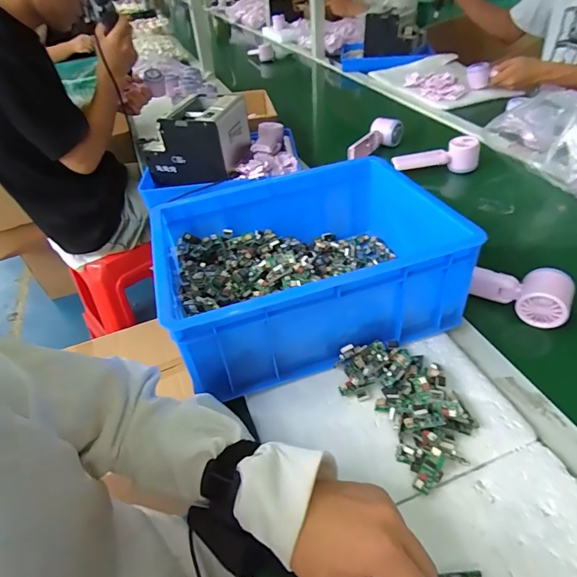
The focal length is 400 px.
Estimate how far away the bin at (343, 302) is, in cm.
51.7
